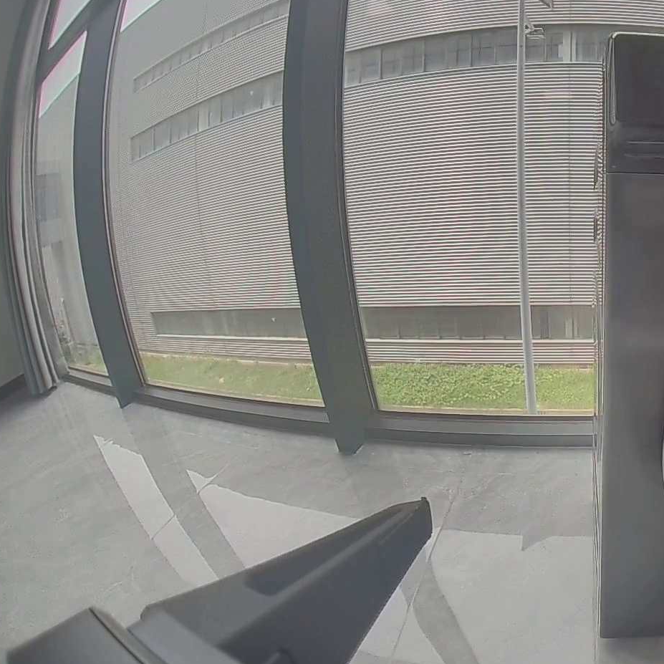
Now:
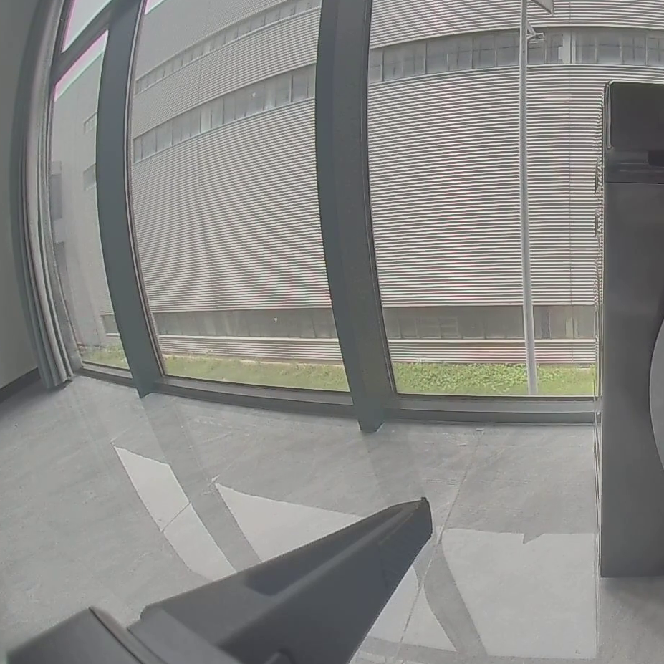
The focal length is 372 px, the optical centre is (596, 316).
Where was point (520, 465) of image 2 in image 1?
[510, 496]
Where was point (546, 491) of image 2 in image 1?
[539, 528]
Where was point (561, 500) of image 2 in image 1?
[555, 539]
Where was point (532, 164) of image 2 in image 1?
[530, 161]
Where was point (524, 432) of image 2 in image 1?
[516, 455]
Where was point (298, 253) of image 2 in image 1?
[271, 257]
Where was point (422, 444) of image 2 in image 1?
[404, 468]
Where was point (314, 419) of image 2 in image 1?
[292, 436]
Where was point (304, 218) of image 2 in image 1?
[277, 219]
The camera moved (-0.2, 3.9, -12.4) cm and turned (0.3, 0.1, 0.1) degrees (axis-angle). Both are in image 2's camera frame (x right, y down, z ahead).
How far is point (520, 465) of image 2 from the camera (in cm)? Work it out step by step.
In image 1: (510, 496)
Lens distortion: too large to triangulate
Depth ~ 99.0 cm
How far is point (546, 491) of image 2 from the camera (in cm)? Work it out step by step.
In image 1: (539, 528)
Lens distortion: too large to triangulate
Depth ~ 89.5 cm
